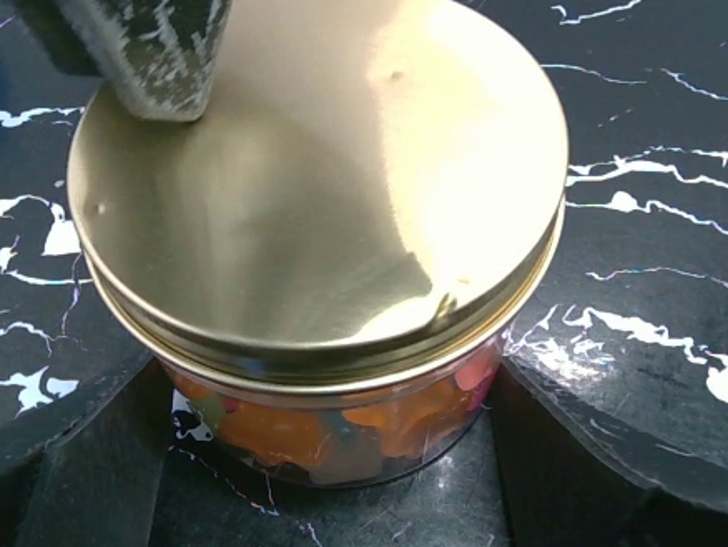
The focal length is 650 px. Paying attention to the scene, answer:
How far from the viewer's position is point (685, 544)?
68 mm

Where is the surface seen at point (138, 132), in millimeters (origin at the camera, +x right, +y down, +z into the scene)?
(-37, -23, 106)

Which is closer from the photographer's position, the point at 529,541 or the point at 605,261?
the point at 529,541

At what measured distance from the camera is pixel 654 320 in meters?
0.162

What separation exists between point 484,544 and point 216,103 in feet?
0.336

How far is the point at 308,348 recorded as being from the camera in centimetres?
8.6

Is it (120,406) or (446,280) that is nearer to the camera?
(446,280)

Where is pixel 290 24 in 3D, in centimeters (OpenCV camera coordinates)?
(-1.4, -4.6, 12.0)

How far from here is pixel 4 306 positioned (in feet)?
0.564

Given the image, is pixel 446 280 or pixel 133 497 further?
pixel 133 497

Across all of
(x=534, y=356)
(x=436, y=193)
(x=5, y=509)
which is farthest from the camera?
(x=534, y=356)

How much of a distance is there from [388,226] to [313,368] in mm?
23

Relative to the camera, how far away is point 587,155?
0.632 feet

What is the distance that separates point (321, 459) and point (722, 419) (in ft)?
0.305

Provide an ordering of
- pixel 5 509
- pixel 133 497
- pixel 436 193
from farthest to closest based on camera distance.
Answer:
1. pixel 133 497
2. pixel 436 193
3. pixel 5 509

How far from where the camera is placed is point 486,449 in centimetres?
14.6

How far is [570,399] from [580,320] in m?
0.053

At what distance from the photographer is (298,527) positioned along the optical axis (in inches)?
5.44

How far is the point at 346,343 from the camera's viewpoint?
86 mm

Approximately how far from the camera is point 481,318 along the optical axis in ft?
0.309

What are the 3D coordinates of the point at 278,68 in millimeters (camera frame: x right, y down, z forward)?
(-15, -36, 113)

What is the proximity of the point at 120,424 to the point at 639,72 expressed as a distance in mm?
188
